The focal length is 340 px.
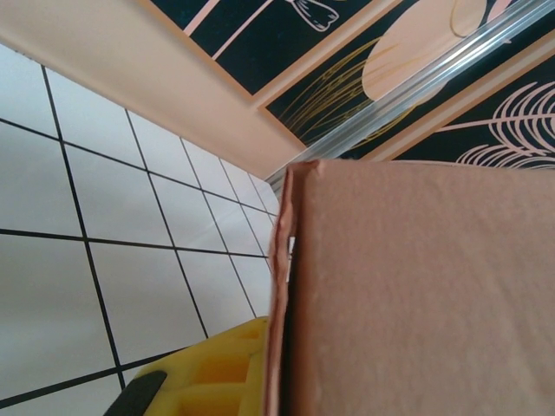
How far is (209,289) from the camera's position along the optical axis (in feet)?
1.188

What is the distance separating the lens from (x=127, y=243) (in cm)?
29.9

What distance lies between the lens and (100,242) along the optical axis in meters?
0.274

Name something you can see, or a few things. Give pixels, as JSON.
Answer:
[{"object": "panel", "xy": [425, 295]}]

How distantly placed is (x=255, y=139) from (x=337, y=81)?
185 mm

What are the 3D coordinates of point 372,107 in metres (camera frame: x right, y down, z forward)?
(0.208, -0.222, 0.738)

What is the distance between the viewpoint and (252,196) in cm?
63.8

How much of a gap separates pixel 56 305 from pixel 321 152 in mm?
644

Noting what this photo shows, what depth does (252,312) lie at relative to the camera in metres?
0.411

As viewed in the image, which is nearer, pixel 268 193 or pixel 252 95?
pixel 252 95

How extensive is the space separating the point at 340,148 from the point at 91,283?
0.628 m

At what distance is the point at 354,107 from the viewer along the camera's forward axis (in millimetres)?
718

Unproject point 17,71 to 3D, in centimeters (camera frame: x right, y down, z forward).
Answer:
(-22.9, -12.3, 30.1)

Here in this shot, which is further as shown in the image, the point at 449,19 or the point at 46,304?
the point at 449,19

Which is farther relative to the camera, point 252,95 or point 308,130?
point 308,130

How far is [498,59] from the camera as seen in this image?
66.6 cm

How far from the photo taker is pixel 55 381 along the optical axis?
19.1cm

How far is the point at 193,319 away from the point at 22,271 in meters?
0.148
